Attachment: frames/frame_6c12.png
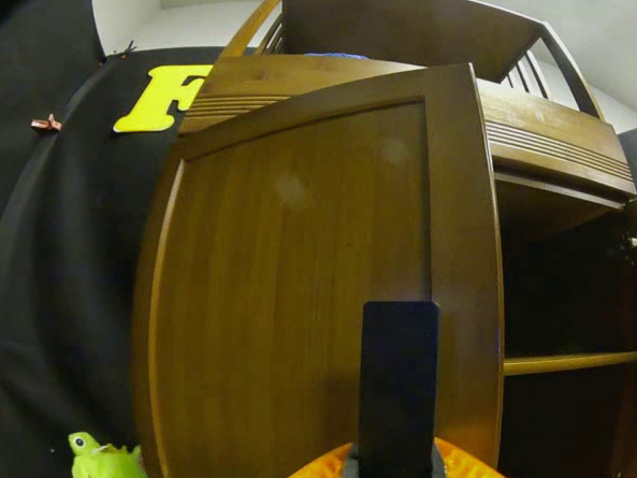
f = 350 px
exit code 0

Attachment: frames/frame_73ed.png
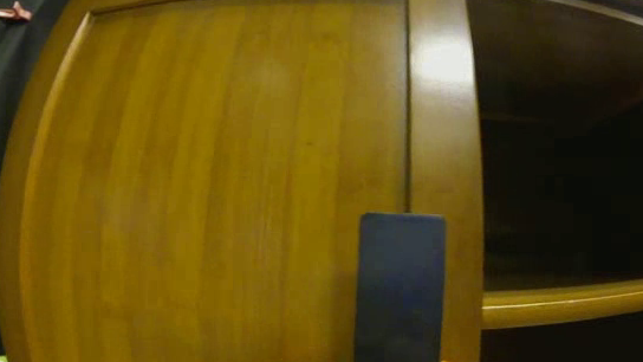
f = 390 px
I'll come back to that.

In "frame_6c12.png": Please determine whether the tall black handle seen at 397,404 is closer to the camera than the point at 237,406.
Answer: Yes
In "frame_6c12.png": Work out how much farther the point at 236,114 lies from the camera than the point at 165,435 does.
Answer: 13.0 centimetres
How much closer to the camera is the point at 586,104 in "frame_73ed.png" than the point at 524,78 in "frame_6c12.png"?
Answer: 29.8 centimetres
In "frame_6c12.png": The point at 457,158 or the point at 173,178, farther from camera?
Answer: The point at 173,178
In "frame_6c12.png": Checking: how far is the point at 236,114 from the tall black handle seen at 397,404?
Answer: 34.1 centimetres
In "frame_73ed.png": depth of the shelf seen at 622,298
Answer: 15.3 centimetres
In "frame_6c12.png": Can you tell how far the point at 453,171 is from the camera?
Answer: 17.3 centimetres
